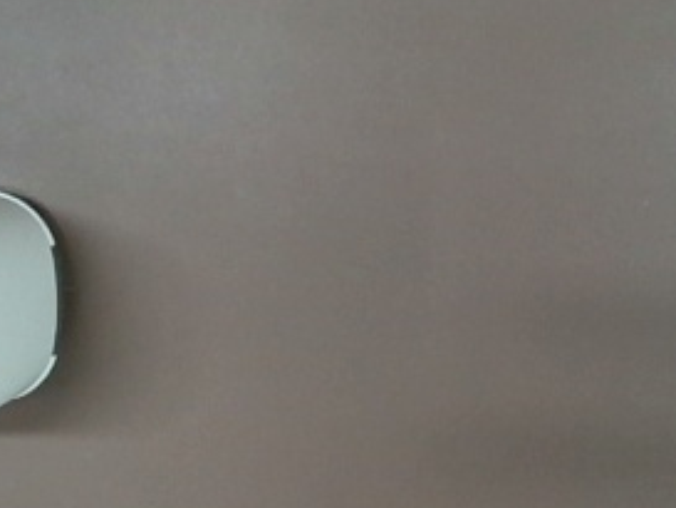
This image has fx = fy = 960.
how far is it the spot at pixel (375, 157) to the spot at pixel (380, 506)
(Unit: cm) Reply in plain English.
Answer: The actual distance between the spot at pixel (375, 157) and the spot at pixel (380, 506) is close to 22.8 cm.
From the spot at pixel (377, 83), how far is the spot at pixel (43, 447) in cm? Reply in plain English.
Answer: Taking depth into account, the spot at pixel (377, 83) and the spot at pixel (43, 447) are 32.1 cm apart.
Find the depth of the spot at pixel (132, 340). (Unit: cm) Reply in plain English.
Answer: The distance between the lens and the spot at pixel (132, 340) is 62.3 cm.
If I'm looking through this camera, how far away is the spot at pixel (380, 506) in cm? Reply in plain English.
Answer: In camera coordinates, the spot at pixel (380, 506) has a depth of 62.6 cm.
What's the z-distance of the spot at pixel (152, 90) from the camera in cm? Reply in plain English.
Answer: The spot at pixel (152, 90) sits 60.8 cm from the camera.
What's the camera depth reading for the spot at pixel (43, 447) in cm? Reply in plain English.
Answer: The depth at the spot at pixel (43, 447) is 63.2 cm.
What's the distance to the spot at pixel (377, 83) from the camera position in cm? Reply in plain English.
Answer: The spot at pixel (377, 83) has a depth from the camera of 60.2 cm.
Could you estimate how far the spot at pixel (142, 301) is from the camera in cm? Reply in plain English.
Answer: In this image, the depth of the spot at pixel (142, 301) is roughly 62.0 cm.
